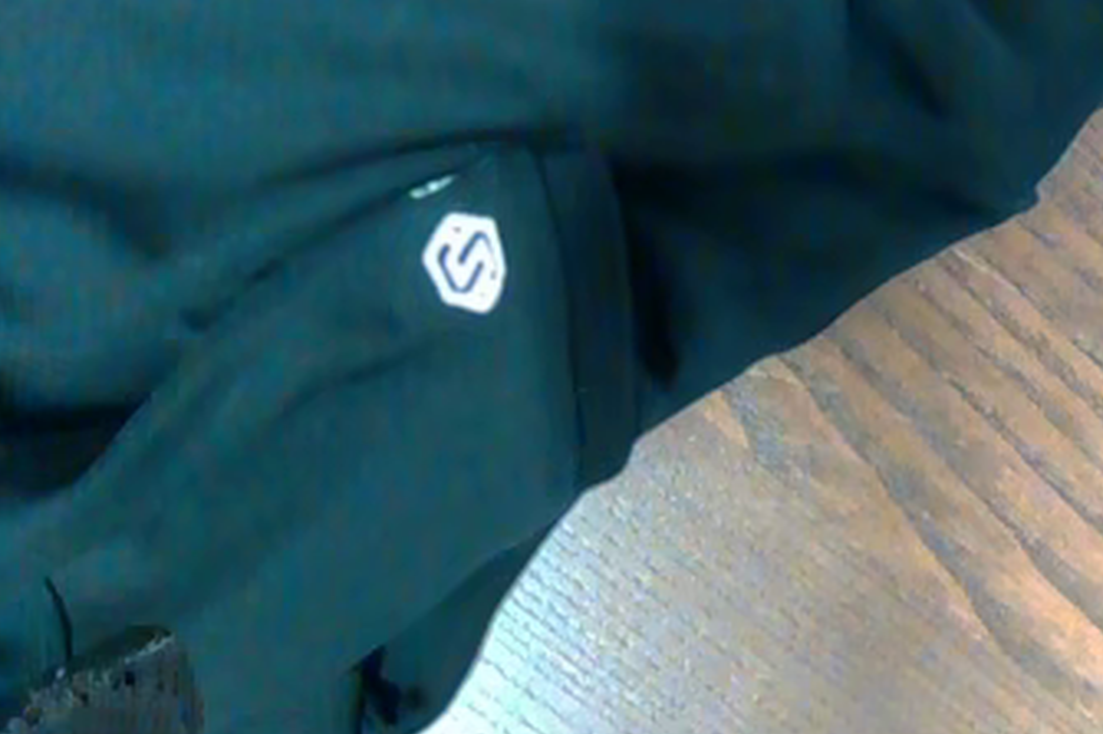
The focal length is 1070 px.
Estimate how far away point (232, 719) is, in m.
0.21
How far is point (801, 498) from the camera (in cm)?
25.2
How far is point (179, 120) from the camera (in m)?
0.23
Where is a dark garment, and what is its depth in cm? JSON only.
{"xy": [202, 18], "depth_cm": 23.2}
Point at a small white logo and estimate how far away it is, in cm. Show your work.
Position in the image: (465, 255)
Opposite edges: (454, 304), (477, 215)
Apparent size = √((477 - 454)² + (304 - 215)²) = 92 px
Real size ≈ 1.8 cm
Distance = focal length × real size / apparent size = 1070 × 1.8 / 92 = 20.9 cm
